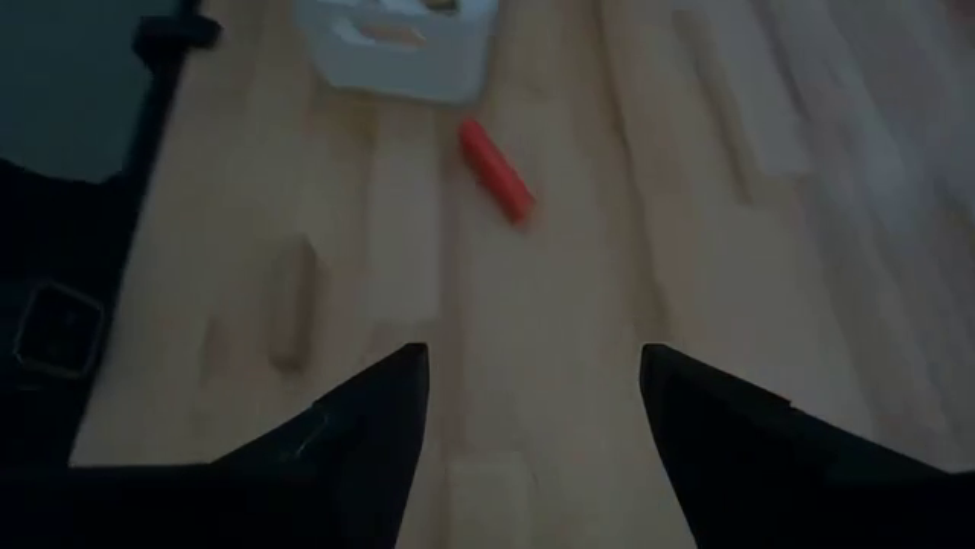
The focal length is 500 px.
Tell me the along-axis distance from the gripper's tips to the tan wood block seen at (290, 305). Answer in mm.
172 mm.
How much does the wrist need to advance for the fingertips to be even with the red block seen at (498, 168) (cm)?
23.4 cm.
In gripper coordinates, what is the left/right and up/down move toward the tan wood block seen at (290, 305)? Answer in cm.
13.1 cm left; 6.3 cm down.
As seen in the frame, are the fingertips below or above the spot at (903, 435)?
Above.
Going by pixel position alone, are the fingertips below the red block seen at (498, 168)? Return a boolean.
True.
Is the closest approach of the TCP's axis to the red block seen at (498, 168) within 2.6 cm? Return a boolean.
True
